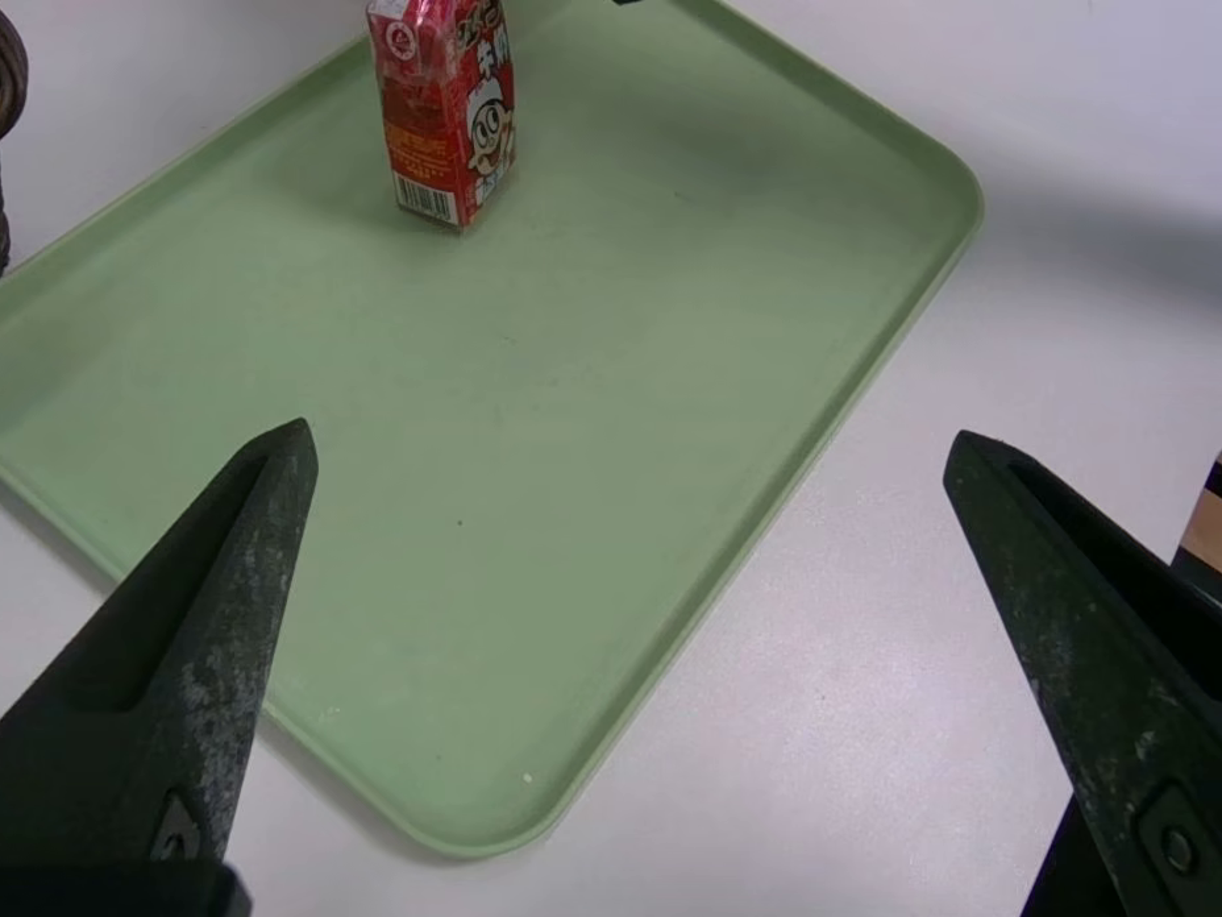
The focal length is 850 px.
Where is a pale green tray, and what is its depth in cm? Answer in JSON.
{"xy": [568, 377], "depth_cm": 33.4}
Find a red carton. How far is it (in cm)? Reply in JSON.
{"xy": [440, 37], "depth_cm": 27.9}
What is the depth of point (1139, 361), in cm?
37.9
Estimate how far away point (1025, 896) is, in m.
0.278
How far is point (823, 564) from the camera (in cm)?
31.8
